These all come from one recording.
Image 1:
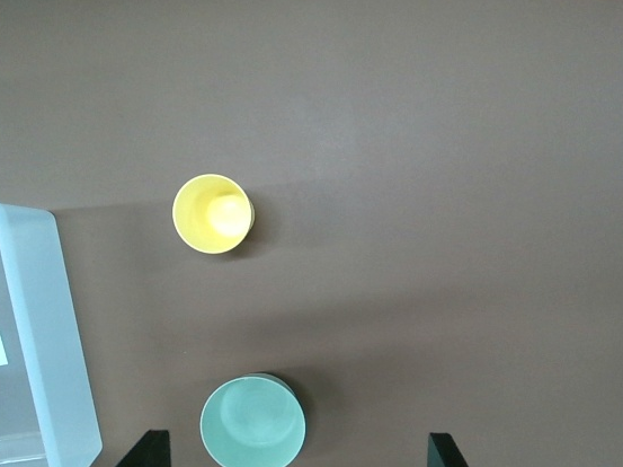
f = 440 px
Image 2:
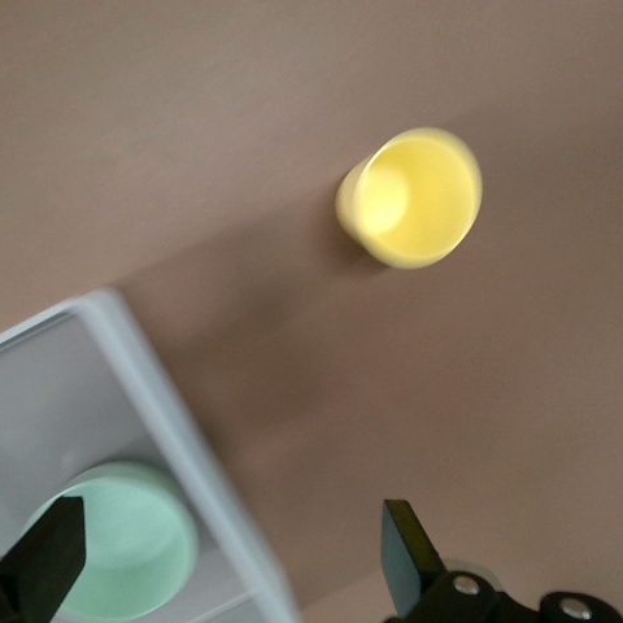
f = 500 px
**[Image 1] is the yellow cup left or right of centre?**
left

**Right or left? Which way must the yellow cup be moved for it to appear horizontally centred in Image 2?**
left

